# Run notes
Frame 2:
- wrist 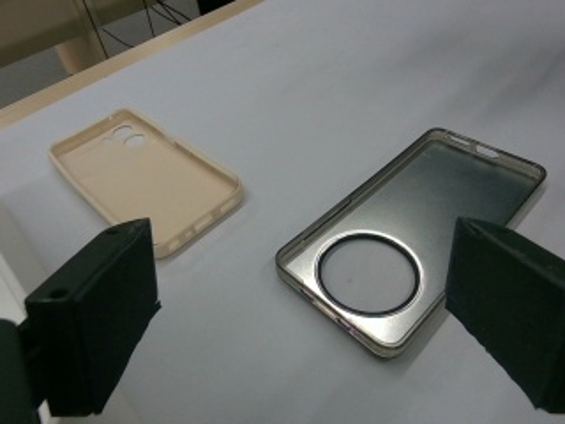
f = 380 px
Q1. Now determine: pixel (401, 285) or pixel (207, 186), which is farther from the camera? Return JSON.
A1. {"answer": "pixel (207, 186)"}

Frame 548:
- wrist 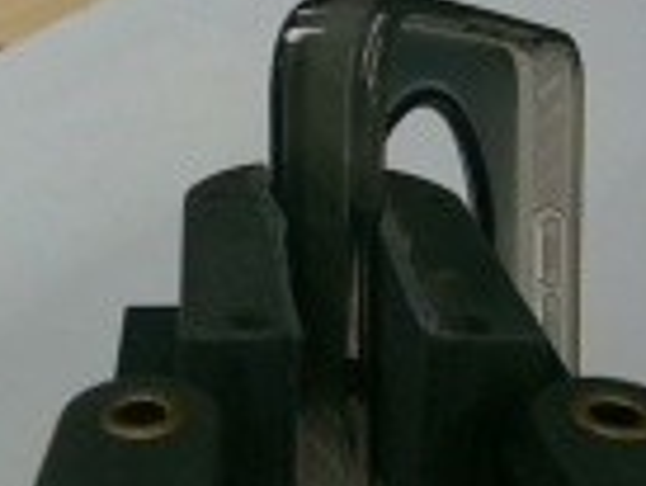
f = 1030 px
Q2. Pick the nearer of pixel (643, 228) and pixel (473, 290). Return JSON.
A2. {"answer": "pixel (473, 290)"}

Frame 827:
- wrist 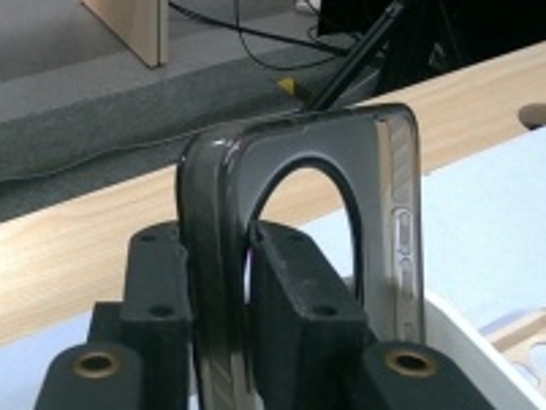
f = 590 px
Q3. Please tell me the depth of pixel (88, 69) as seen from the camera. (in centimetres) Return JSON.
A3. {"answer_cm": 172.8}

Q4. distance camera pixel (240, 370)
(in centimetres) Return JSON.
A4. {"answer_cm": 9.8}

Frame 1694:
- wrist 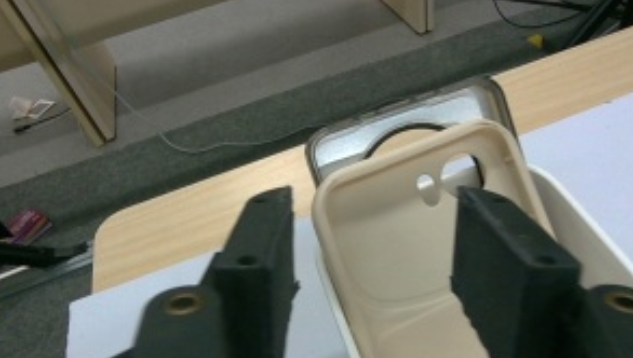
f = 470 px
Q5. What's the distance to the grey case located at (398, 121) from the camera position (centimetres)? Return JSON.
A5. {"answer_cm": 17.7}

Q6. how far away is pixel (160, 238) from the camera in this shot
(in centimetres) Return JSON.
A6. {"answer_cm": 36.3}

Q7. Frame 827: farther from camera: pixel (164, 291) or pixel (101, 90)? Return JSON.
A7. {"answer": "pixel (101, 90)"}

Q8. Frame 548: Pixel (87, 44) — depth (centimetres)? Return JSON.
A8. {"answer_cm": 40.1}

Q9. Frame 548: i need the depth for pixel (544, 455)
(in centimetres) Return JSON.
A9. {"answer_cm": 7.1}

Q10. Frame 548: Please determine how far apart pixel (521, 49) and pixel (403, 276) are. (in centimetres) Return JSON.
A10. {"answer_cm": 5.3}

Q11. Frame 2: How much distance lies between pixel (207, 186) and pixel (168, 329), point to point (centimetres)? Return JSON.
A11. {"answer_cm": 10.9}

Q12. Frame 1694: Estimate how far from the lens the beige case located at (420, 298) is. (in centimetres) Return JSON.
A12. {"answer_cm": 17.2}

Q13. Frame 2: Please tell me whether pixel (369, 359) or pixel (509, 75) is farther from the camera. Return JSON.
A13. {"answer": "pixel (509, 75)"}

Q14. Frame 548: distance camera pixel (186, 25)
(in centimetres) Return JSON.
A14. {"answer_cm": 41.6}

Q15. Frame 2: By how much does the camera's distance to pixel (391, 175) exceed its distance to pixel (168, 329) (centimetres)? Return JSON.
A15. {"answer_cm": 6.9}

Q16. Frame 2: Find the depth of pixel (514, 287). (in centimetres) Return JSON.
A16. {"answer_cm": 7.6}

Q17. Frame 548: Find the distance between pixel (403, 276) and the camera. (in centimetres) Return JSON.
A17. {"answer_cm": 8.7}

